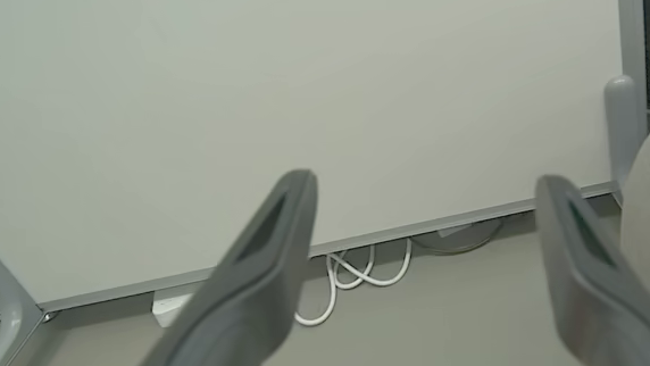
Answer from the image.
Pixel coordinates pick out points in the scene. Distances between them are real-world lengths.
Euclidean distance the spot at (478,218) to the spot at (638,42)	32.3 cm.
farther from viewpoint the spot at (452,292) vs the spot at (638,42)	The spot at (452,292).
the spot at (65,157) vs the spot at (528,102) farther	The spot at (65,157).
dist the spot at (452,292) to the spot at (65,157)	55.6 cm.
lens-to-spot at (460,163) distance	73.9 cm.
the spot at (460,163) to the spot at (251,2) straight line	33.2 cm.
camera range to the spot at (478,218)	78.6 cm.
